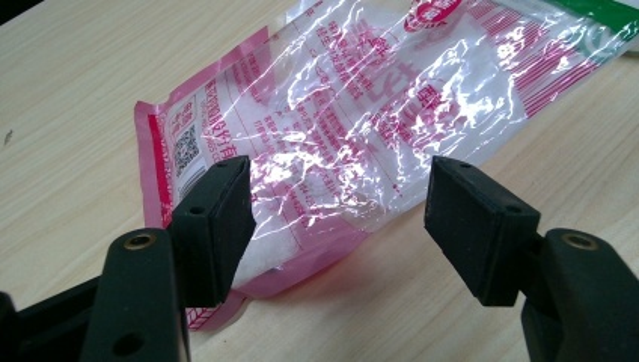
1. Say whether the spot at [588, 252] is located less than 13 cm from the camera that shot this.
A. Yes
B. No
A
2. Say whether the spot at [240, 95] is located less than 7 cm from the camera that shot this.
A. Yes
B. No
B
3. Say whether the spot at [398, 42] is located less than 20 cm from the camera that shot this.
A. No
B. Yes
B
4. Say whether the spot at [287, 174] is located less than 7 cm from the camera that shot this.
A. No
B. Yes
A
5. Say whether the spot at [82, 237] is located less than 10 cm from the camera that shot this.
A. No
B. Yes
A
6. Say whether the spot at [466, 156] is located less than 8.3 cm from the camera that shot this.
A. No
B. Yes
A
